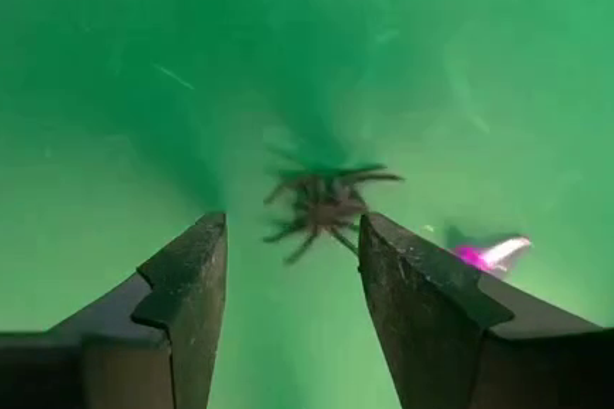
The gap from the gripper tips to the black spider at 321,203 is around 0.9 centimeters.
